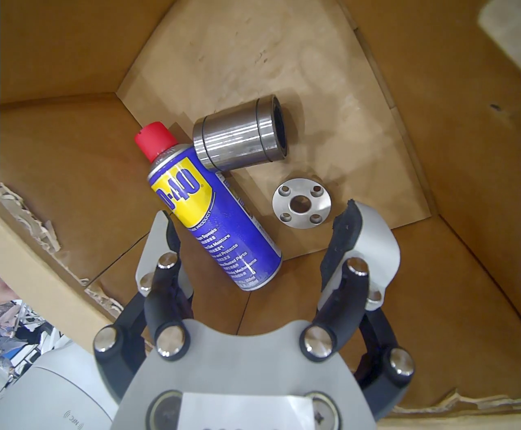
Q1. i need the depth for the small round steel flange at <301, 202>
Measure in centimetres. A rough figure will do.
A1. 20 cm

Q2. Give me the width of the can at <203, 200>, please. Measure in centimetres. A rough figure will do.
A2. 6 cm

Q3. More than 3 cm wide: is that true of the small round steel flange at <301, 202>? Reply YES or NO.
A3. YES

Q4. Which object has the greater depth, the can at <203, 200> or the cylinder at <245, 134>?
A4. the can

Q5. If you measured straight from the cylinder at <245, 134> to the small round steel flange at <301, 202> with a ruler, what would you get in centimetres? A rough figure will do.
A5. 9 cm

